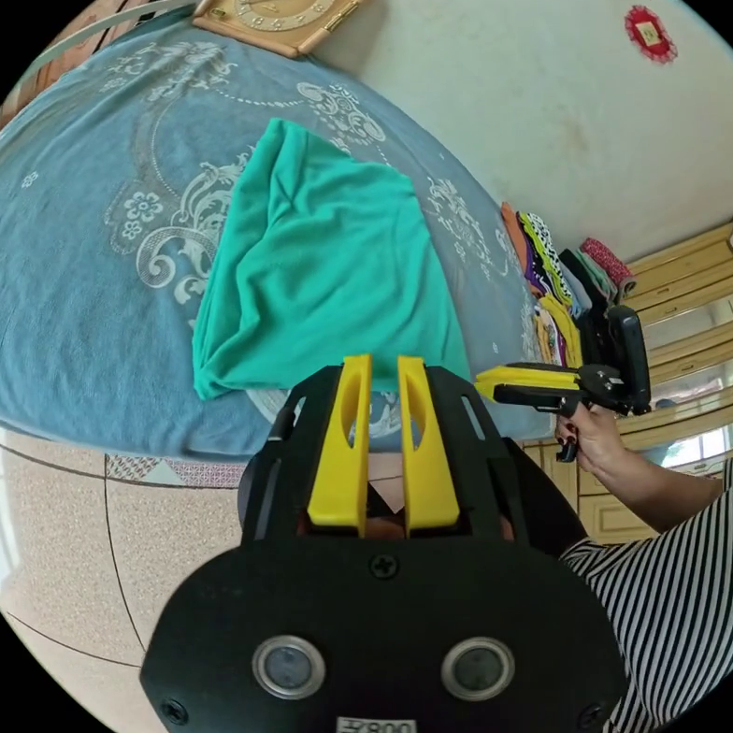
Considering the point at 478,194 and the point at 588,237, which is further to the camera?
the point at 588,237

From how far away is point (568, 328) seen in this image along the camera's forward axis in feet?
4.04

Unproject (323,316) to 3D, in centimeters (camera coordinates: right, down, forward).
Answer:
(-6.3, -7.1, 37.0)

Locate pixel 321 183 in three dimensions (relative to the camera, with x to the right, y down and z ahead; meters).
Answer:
(-0.098, -0.372, 0.461)

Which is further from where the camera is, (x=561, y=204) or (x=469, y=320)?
(x=561, y=204)

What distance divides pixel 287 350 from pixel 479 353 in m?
0.64

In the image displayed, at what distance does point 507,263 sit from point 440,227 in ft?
2.36

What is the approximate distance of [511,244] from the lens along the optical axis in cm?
157.6

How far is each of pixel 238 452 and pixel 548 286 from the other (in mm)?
1956

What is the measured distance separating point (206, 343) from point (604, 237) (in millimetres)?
3281

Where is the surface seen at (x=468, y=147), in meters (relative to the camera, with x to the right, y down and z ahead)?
(0.653, -1.468, 1.307)

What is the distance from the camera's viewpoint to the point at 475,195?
4.398 ft

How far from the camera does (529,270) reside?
150.6 centimetres

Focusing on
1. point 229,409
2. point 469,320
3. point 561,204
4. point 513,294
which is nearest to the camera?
point 229,409

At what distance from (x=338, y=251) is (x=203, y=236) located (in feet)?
0.76

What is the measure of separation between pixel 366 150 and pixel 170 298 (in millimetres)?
832

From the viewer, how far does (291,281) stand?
1.169 ft

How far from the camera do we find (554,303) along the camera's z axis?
1.30 meters

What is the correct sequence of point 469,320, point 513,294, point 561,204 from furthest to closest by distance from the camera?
point 561,204 > point 513,294 > point 469,320

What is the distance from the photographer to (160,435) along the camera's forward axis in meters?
0.27

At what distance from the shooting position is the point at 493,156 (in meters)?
1.34

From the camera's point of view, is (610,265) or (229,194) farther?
(610,265)

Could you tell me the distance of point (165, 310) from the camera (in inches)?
11.53
